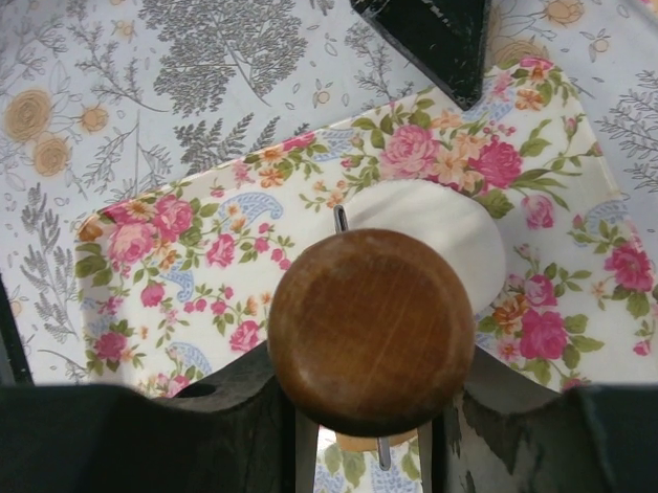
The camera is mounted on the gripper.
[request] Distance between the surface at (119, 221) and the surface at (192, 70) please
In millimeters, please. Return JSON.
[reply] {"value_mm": 108}
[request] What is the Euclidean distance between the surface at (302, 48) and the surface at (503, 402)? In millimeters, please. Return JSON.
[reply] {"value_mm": 269}
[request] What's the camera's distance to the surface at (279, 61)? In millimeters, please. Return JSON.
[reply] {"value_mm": 289}
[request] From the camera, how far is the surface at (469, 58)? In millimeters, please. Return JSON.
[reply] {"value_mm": 220}
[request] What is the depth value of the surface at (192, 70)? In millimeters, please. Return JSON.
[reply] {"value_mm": 306}
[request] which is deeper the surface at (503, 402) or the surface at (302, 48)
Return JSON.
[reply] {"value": "surface at (302, 48)"}
